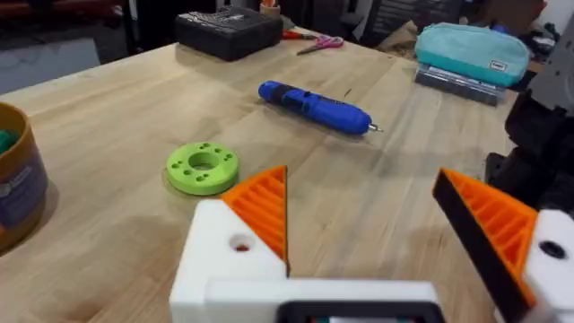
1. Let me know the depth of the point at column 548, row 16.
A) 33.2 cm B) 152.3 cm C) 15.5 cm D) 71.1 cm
B
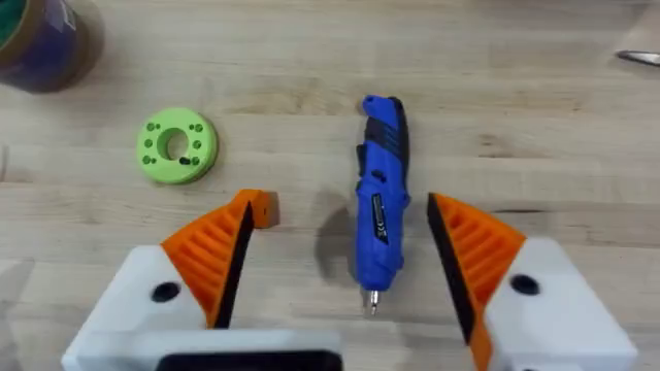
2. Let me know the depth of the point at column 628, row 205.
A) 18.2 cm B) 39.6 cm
B
